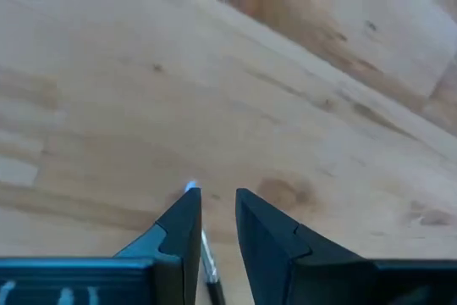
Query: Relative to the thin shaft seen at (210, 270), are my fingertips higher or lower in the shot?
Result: Higher
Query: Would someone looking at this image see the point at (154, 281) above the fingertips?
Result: No
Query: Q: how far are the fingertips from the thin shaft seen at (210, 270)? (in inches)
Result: Around 2.1 inches
